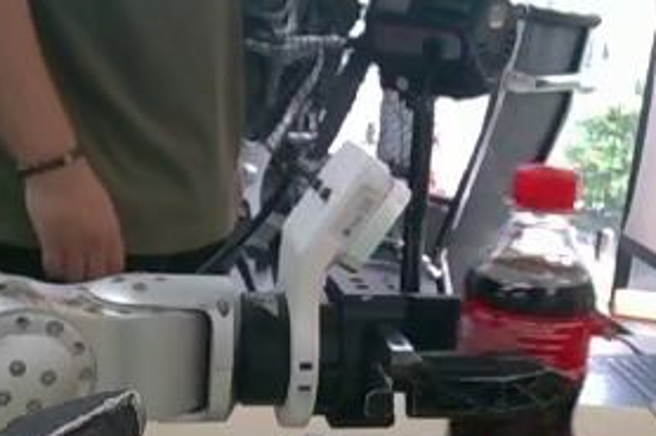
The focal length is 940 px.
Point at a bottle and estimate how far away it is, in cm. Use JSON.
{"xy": [529, 295], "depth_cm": 39.1}
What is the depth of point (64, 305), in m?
0.335
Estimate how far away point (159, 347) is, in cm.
35.0
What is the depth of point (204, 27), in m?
0.949
